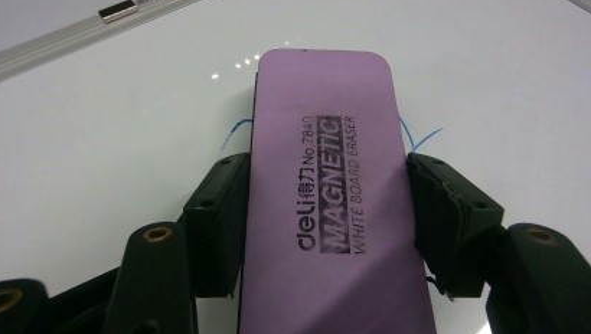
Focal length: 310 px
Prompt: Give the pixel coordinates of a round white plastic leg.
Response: I can't spot any round white plastic leg.

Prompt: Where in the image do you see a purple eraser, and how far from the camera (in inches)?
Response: (327,203), 3.4in

